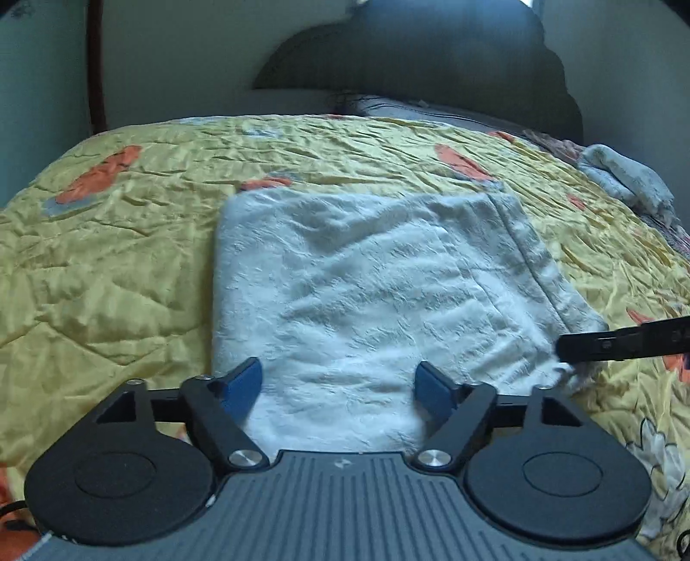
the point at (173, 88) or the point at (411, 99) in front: point at (173, 88)
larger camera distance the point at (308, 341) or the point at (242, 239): point at (242, 239)
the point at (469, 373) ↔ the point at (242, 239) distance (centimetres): 17.0
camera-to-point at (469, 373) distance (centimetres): 16.5
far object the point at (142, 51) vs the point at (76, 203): point at (142, 51)
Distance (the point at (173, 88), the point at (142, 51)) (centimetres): 25.8
